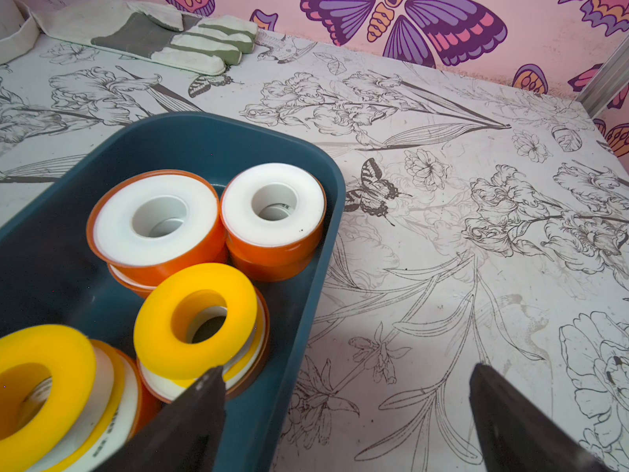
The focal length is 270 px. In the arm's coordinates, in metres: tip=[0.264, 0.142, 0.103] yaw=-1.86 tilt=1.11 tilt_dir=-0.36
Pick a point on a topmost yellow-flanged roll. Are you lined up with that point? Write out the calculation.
Topmost yellow-flanged roll: at (204, 286)
Going straight down, the gripper lands at: (329, 410)
Gap right in the image ≈ -0.078 m
Gap up in the image ≈ 0.050 m
Image right, in the arm's axes = (cos(yaw), sin(yaw)) = (cos(-1.86), sin(-1.86)) = (-0.285, -0.958)
Image up, in the arm's axes = (-sin(yaw), cos(yaw)) = (0.958, -0.285)
Move = gap right * image right + gap up * image up = -0.078 * (-0.285, -0.958) + 0.050 * (0.958, -0.285) = (0.070, 0.060) m
Target = tip + move = (0.264, 0.142) + (0.070, 0.060) = (0.334, 0.202) m
Length of the move = sqrt(0.070^2 + 0.060^2) = 0.092 m
Lined up (within 0.02 m)? 0.092 >= 0.02, so no
